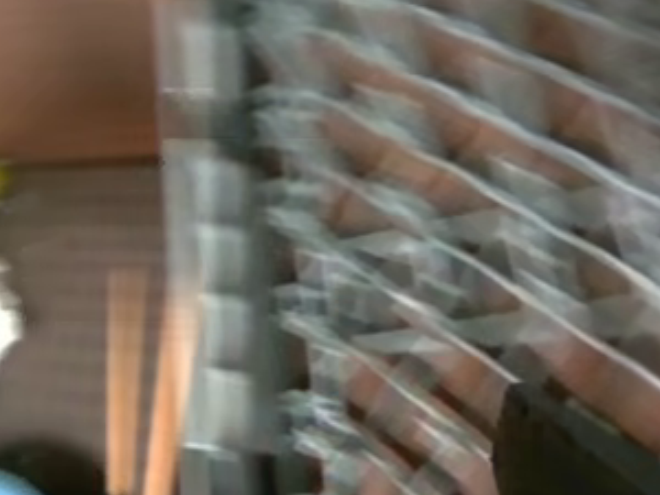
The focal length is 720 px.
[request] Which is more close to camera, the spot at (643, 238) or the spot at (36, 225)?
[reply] spot at (643, 238)
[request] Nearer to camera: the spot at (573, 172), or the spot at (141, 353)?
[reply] spot at (573, 172)
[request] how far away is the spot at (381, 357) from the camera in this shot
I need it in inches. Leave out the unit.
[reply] 16.0
